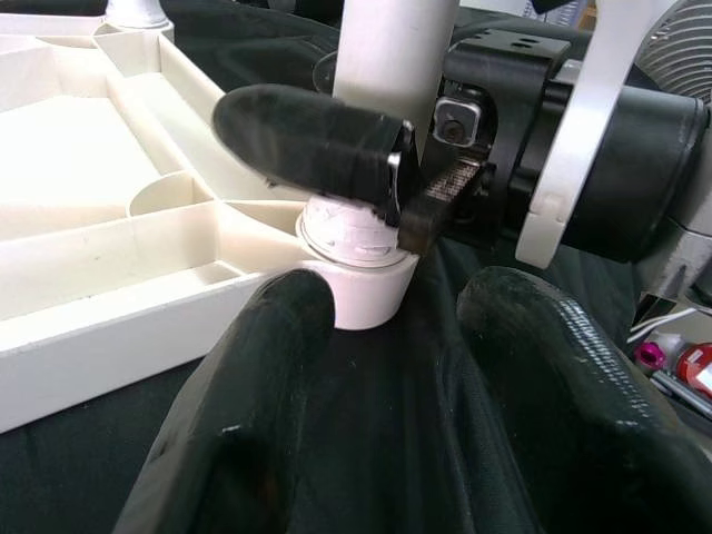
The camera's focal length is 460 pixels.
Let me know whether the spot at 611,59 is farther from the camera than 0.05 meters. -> yes
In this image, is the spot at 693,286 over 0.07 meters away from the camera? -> yes
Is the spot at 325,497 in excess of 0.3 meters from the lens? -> no
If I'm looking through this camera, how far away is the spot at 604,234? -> 0.117 meters
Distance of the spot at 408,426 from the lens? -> 0.160 meters
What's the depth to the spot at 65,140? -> 0.230 meters
